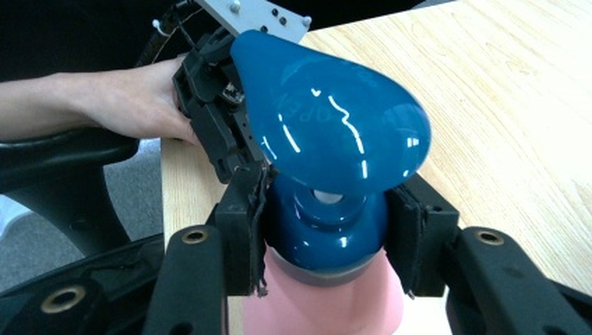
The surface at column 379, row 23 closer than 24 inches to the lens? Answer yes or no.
yes
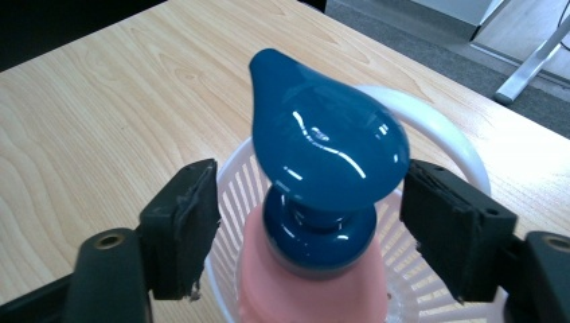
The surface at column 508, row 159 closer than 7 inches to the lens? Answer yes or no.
no
